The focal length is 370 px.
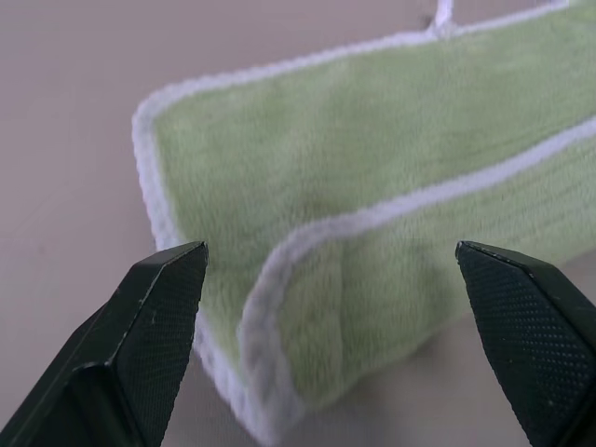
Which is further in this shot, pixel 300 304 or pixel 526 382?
pixel 300 304

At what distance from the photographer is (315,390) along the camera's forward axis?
111 mm

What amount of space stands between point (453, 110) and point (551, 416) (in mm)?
136

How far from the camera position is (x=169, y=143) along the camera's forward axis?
0.144 metres

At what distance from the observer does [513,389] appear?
0.076m

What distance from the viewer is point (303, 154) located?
0.143 m

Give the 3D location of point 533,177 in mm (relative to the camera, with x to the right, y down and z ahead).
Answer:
(101, -21, 156)

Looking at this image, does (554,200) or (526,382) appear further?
(554,200)

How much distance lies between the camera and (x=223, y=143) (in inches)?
5.68

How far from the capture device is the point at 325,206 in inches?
5.25

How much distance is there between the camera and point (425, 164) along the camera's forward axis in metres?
0.150

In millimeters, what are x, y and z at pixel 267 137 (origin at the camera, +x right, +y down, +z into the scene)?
(-12, -35, 148)

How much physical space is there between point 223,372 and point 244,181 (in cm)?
6.7

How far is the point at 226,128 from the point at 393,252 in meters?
0.081

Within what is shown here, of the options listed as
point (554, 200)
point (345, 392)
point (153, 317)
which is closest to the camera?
point (153, 317)

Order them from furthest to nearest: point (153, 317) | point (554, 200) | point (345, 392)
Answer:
point (554, 200)
point (345, 392)
point (153, 317)

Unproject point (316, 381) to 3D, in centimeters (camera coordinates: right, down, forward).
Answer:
(0.6, 4.8, 11.2)

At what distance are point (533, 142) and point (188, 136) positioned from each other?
152 millimetres

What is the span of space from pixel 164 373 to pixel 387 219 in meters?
0.094

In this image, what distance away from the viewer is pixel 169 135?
0.146m

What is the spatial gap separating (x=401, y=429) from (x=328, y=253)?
0.059 metres

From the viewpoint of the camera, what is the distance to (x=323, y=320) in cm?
11.8

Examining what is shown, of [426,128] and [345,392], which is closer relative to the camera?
[345,392]
